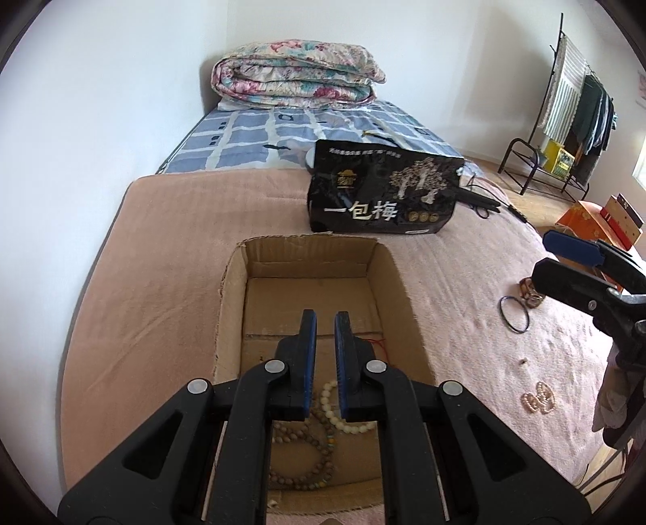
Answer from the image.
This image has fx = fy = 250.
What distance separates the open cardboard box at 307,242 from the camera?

0.279 m.

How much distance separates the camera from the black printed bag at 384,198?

0.349 m.

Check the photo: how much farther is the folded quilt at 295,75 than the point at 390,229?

0.451 m.

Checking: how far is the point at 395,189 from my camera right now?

0.344 m.

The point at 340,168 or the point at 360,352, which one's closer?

The point at 360,352.

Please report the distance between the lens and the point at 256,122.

0.764 m.

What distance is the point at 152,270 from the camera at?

0.286 m.

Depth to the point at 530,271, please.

0.372 m.

